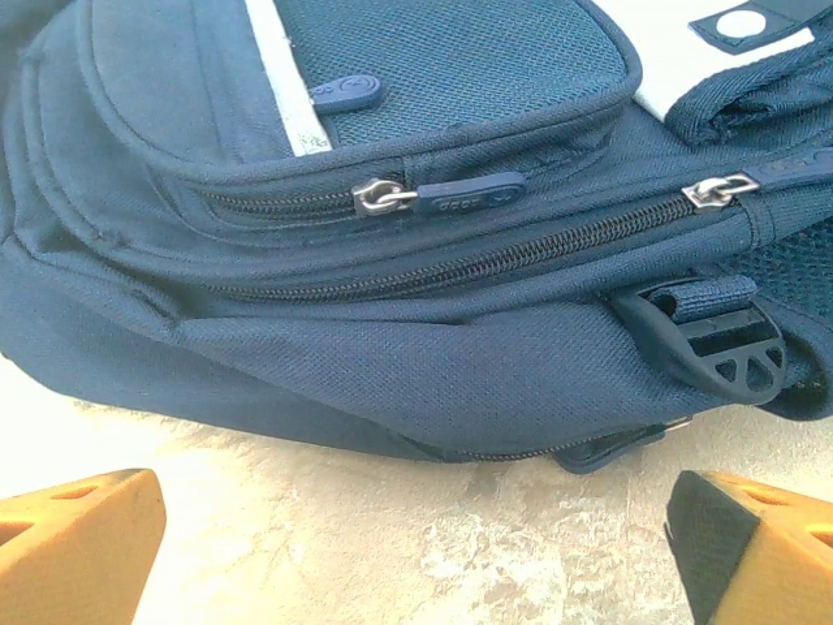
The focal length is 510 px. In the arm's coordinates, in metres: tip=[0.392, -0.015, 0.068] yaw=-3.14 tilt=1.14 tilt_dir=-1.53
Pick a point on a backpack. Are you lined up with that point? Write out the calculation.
Backpack: at (430, 353)
Spot straight below the gripper: (440, 566)
Error right in the picture ~ 0.002 m
Error up in the picture ~ 0.033 m
Picture right, in the arm's axes = (cos(yaw), sin(yaw)) = (cos(-3.14), sin(-3.14)) = (-1.000, -0.002)
Picture up, in the arm's axes = (-sin(yaw), cos(yaw)) = (0.002, -1.000)
Move = error right * picture right + error up * picture up = 0.002 * (-1.000, -0.002) + 0.033 * (0.002, -1.000) = (-0.002, -0.033) m
New position = tip + move = (0.392, -0.015) + (-0.002, -0.033) = (0.390, -0.048) m
Distance to move = sqrt((-0.002)**2 + (-0.033)**2) = 0.033 m
Lined up (within 0.02 m)? 0.033 >= 0.02, so no
